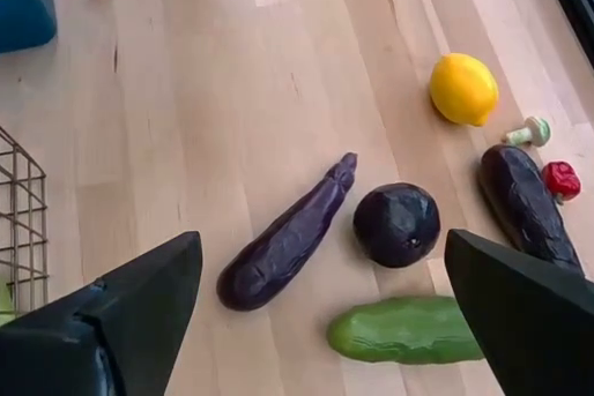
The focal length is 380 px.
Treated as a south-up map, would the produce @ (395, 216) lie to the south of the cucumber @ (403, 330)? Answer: Yes.
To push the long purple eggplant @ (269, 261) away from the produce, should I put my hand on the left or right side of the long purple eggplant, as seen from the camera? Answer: Right.
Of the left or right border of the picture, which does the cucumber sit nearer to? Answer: Right.
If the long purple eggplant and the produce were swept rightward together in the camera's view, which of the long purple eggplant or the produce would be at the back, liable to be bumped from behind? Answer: The long purple eggplant.
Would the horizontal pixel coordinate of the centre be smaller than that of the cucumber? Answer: Yes.
